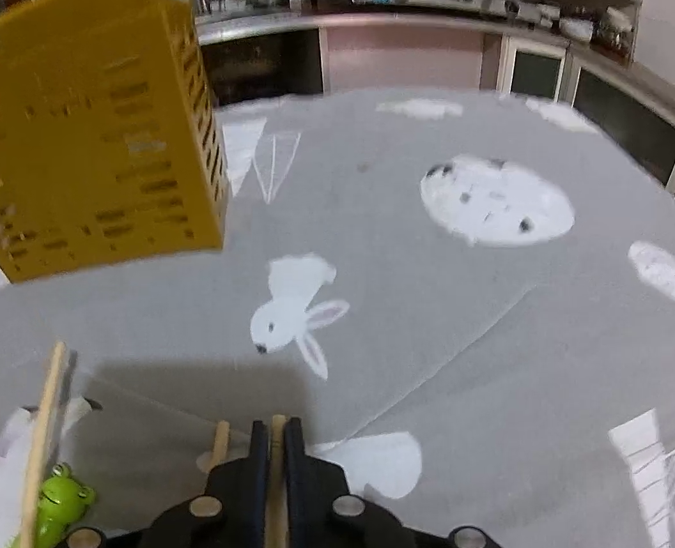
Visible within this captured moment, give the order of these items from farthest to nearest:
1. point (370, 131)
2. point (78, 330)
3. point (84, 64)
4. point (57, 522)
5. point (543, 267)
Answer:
1. point (370, 131)
2. point (543, 267)
3. point (78, 330)
4. point (84, 64)
5. point (57, 522)

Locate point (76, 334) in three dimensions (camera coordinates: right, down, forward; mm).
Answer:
(-128, 27, 161)

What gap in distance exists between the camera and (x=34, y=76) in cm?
11.7

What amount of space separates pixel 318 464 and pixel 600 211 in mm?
268

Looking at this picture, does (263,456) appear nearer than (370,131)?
Yes

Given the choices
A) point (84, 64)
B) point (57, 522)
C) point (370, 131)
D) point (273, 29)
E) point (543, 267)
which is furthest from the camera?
point (273, 29)

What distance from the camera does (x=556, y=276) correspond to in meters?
0.19

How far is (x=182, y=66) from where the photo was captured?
0.15 m

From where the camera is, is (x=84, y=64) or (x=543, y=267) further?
(x=543, y=267)

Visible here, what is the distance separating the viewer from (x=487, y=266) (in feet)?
0.64

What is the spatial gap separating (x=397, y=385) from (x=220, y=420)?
6.9 cm

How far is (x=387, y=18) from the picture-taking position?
0.84m

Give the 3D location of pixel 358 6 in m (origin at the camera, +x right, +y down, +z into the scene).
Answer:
(0.086, -0.718, 0.878)

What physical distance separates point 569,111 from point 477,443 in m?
0.42

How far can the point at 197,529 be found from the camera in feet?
0.20

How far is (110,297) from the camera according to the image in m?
0.18

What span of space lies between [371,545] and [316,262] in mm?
144

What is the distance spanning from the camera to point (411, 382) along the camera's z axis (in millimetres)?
148

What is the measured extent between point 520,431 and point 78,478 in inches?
6.84

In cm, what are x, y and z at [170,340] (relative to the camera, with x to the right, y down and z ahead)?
(-7.3, 2.9, 16.0)

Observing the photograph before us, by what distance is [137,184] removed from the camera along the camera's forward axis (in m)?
0.17

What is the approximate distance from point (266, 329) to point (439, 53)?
3.760ft
